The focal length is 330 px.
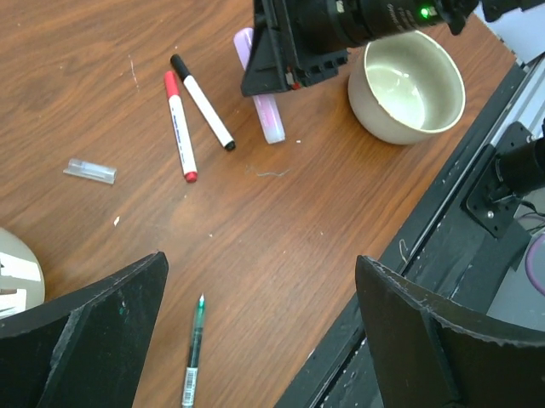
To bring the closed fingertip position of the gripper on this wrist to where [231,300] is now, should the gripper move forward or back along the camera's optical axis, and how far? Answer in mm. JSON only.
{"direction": "forward", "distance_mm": 173}

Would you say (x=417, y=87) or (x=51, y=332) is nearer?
(x=51, y=332)

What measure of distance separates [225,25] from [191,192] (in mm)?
217

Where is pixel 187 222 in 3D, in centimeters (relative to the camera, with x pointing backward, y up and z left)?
(-32.8, -1.5, 8.9)

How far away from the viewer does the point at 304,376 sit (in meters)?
0.33

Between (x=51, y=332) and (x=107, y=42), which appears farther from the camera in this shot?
(x=107, y=42)

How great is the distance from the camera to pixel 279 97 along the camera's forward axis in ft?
1.30

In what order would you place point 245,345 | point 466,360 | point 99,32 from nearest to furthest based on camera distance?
point 466,360 → point 245,345 → point 99,32

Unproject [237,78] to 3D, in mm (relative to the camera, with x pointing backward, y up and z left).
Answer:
(-387, 150, 48)

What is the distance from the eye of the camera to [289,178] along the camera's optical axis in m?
0.37

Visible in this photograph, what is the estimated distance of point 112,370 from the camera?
97 millimetres

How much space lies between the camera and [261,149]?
0.37 m

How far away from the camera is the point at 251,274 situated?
1.095 ft

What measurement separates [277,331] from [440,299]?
25.7 centimetres

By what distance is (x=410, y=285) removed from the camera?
0.11 meters

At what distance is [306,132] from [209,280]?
0.20 meters

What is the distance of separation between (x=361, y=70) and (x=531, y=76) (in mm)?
403

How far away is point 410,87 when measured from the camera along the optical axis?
455 millimetres

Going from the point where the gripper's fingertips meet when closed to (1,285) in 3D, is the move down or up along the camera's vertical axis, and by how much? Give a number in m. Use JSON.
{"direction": "down", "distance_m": 0.023}

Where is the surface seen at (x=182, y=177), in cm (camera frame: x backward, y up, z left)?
(-33.8, 3.0, 9.7)

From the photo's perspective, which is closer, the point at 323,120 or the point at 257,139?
the point at 257,139

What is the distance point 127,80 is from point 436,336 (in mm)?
371

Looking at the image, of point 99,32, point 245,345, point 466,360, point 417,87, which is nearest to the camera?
point 466,360

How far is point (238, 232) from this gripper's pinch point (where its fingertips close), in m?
0.20

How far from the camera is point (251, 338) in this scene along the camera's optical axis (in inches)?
12.52

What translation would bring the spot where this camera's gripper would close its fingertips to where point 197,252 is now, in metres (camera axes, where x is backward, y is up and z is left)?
(-0.175, -0.020, 0.071)

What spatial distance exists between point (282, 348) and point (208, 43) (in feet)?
1.14
